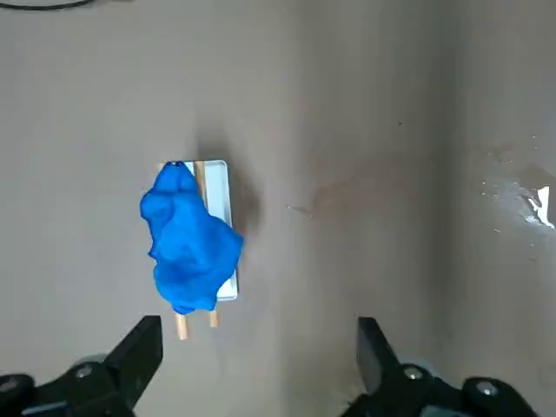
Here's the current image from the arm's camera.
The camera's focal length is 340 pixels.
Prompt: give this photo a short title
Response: crumpled cloth between grippers

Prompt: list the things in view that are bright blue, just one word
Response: cloth

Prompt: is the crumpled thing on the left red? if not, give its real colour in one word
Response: blue

Prompt: Quick one: depth of the blue rag at (193,241)?
Response: approx. 413 mm

Prompt: How far does the rag rack at (222,201) lie from the point of view of this shot?
Response: approx. 562 mm

Prompt: Please compute the straight-line distance between the blue rag at (193,241) and point (427,331).
Response: approx. 469 mm

Prompt: What distance separates point (117,168) from the camera?
Response: approx. 553 mm

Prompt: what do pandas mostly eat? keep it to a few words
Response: mostly bamboo

